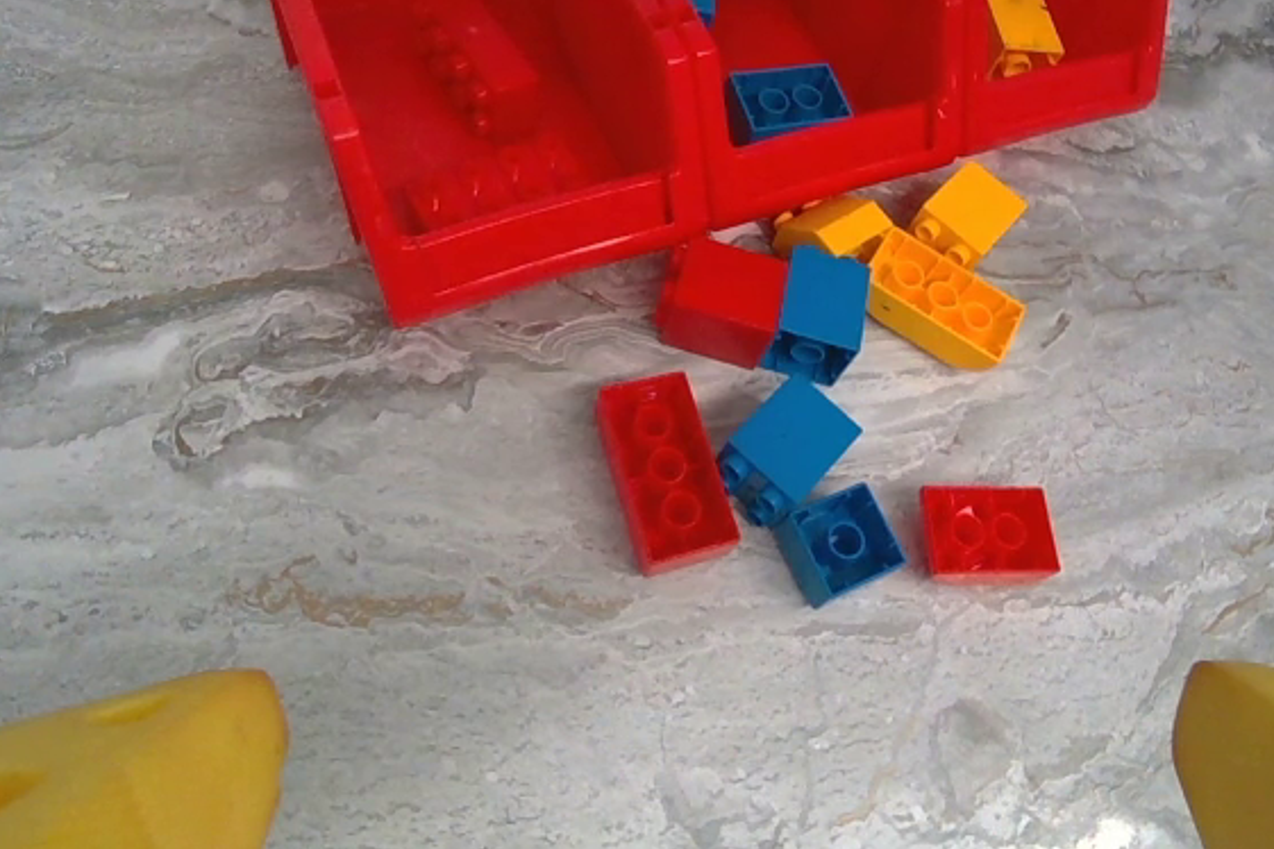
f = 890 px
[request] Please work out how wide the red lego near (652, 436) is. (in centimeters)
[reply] 3.4 centimeters
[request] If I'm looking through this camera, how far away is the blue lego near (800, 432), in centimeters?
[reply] 30.5 centimeters
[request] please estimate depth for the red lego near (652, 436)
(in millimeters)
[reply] 304 millimeters
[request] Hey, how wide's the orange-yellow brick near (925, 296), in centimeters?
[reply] 3.7 centimeters
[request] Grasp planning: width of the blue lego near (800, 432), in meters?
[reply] 0.031 meters
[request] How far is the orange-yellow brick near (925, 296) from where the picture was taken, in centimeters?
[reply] 35.7 centimeters
